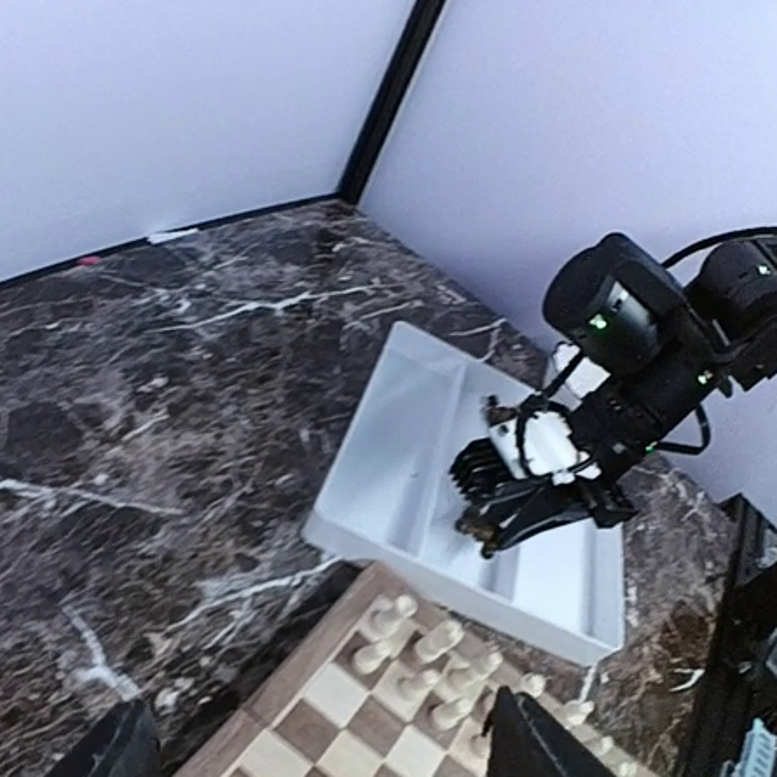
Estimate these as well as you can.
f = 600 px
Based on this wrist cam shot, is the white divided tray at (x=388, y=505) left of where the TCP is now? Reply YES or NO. NO
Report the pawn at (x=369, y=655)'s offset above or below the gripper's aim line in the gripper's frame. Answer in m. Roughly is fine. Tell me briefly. It's 0.19 metres down in the gripper's frame.
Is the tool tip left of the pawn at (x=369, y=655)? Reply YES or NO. YES
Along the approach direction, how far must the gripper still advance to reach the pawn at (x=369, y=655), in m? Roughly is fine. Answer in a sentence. Only counting the approach direction, the pawn at (x=369, y=655) is forward of the fingertip plane by 0.19 metres.
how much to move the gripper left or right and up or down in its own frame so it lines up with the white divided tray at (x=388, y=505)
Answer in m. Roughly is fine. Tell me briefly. Move 0.06 metres right and 0.17 metres down.
